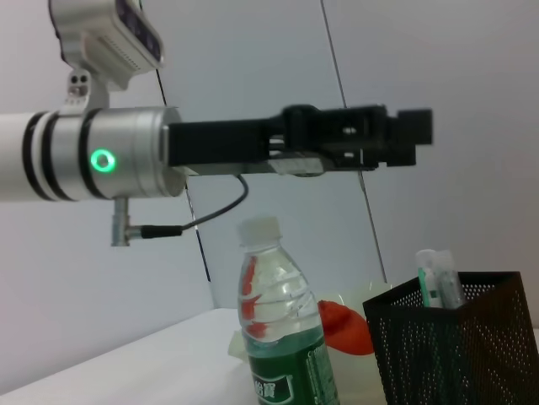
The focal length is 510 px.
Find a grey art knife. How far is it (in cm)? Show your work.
Position in the image: (448, 283)
Edges: (436, 283), (458, 276)
Size in pixels = √((458 - 436)² + (283 - 276)²) = 23 px
True size ≈ 1.5 cm
Depth = focal length × true size / size in pixels = 510 × 1.5 / 23 = 33.3 cm
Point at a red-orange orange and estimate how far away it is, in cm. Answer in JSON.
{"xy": [345, 329], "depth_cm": 48.2}
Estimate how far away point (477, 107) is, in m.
0.51
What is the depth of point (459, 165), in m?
0.54
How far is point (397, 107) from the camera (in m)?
0.58
